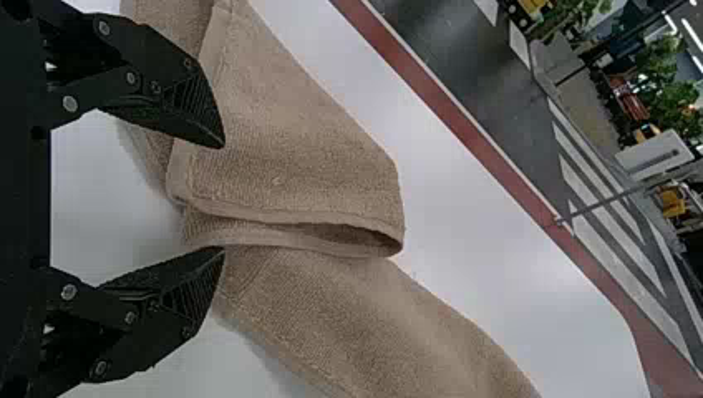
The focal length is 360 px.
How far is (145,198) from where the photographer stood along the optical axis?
0.208 metres

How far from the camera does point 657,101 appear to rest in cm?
844.9

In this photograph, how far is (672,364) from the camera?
3330 mm

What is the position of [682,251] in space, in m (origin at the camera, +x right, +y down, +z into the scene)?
(6.208, 1.011, 6.677)

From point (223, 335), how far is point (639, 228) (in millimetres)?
6681

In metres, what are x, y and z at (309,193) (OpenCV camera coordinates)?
(-0.027, -0.003, 0.231)

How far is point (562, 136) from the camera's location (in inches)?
196.91

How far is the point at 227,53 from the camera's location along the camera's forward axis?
0.837 feet

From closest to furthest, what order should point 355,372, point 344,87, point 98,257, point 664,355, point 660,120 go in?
point 98,257 < point 355,372 < point 344,87 < point 664,355 < point 660,120

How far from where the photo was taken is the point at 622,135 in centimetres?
783.2

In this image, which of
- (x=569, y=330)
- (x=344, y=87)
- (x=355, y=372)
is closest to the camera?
(x=355, y=372)

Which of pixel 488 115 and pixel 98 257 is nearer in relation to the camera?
pixel 98 257

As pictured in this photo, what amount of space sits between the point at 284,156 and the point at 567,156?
5.248 meters

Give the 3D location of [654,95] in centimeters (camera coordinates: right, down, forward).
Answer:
(729.4, -246.4, 857.1)

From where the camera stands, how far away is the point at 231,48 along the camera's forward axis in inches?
10.17

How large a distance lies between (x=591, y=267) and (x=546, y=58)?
5.231 meters

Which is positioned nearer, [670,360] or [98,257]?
[98,257]

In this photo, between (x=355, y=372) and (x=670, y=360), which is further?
(x=670, y=360)

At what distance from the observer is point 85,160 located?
0.198 m

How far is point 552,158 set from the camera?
4.118 meters

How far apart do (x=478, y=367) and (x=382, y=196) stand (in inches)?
6.31

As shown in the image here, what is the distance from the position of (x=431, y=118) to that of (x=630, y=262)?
188.69 inches

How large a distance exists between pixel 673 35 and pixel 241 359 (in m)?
12.038
